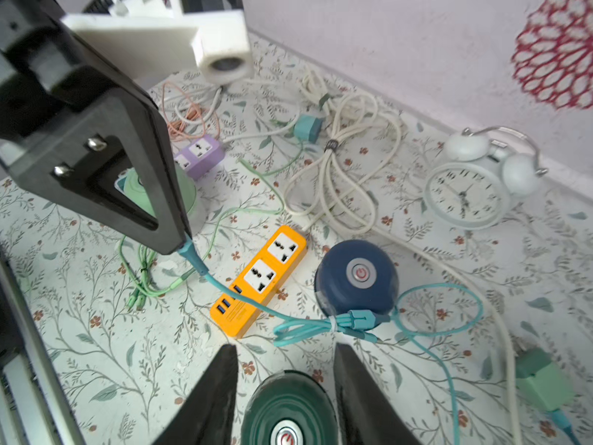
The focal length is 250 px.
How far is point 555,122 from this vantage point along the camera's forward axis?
1.380 ft

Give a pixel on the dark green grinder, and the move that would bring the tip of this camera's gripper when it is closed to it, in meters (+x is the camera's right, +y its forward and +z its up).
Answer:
[288, 409], offset (-0.003, 0.117, -0.098)

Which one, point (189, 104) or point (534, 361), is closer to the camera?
point (534, 361)

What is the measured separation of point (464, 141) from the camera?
0.32 metres

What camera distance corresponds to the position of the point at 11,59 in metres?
0.09

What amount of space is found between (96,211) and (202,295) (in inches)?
10.49

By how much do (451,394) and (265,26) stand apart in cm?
83.8

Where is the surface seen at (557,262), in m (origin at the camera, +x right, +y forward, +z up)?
(0.376, 0.377, -0.054)

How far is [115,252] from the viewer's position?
0.40 m

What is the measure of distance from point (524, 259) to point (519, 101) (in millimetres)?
251

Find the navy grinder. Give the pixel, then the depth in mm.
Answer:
[356, 276], 256 mm

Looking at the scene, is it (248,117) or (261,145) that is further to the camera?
(248,117)

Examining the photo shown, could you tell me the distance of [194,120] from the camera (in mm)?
528

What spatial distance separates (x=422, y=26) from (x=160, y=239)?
553 millimetres

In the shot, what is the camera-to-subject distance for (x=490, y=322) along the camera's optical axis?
343mm

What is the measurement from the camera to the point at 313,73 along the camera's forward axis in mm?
540

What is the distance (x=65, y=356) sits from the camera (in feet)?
1.08

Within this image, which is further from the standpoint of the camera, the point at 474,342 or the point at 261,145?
the point at 261,145

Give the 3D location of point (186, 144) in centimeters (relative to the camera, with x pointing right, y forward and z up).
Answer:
(-22.7, 49.6, 15.0)
